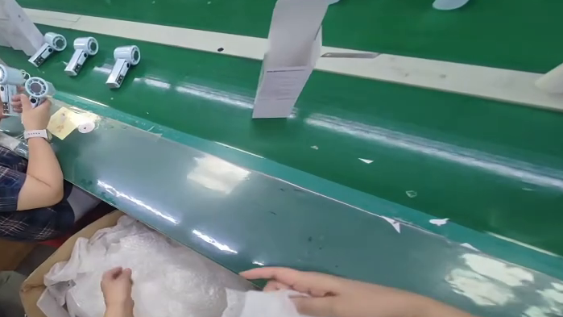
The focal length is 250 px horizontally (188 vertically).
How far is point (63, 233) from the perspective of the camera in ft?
2.064

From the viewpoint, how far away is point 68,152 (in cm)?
58.4

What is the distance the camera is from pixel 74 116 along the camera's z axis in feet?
2.022

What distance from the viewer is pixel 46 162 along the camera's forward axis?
47.2cm

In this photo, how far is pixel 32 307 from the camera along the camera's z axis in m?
0.380

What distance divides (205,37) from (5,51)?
780 millimetres

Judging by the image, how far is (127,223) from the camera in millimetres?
603

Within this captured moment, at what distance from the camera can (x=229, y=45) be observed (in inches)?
31.54

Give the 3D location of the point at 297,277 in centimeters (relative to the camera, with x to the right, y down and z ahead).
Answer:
(2.8, 18.3, 33.0)

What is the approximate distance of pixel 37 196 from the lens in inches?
16.14

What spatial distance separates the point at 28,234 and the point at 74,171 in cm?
30.8

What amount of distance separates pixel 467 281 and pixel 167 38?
3.215 ft

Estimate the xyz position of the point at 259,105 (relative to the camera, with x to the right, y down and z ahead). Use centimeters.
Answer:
(-4.5, -14.6, 63.3)

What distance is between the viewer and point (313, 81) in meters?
0.753

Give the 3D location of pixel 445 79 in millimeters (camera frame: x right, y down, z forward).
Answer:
(264, -178, 776)
